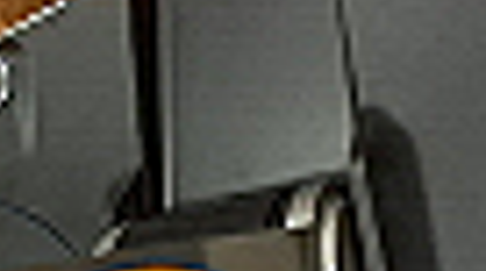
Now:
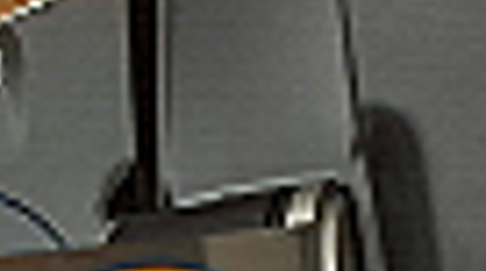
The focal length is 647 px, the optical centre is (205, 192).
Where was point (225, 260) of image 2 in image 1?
on the gripper
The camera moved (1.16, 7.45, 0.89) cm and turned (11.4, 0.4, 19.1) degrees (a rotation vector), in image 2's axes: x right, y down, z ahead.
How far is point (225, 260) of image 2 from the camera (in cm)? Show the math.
Same point in image 1: it moves with the camera, so can't triangulate
Depth ≈ 30.6 cm
